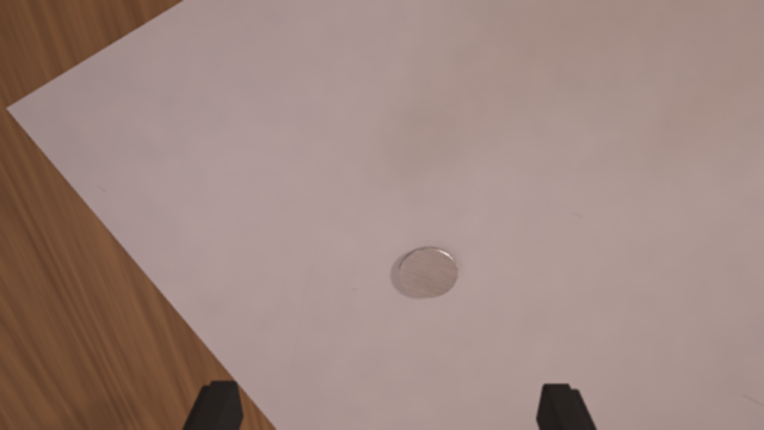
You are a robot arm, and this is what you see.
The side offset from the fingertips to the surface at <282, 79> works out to 0.04 m left.
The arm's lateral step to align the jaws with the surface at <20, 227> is 0.14 m left.
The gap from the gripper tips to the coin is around 0.08 m.
